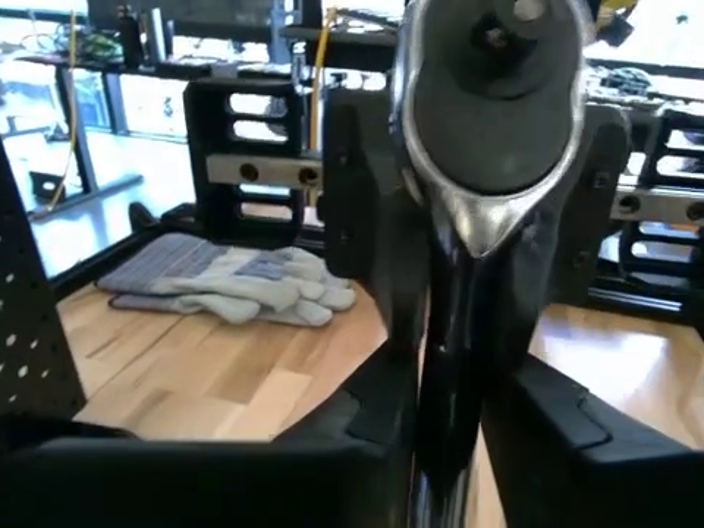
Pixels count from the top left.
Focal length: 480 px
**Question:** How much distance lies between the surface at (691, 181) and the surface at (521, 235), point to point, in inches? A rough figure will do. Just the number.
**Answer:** 4

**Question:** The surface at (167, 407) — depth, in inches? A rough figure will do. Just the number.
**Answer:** 16

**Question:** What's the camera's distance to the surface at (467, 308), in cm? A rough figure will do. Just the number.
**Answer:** 8

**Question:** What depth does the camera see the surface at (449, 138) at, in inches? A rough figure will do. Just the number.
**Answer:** 3

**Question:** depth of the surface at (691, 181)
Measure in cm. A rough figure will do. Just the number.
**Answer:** 14

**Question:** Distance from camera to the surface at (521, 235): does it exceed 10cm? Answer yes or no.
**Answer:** No.

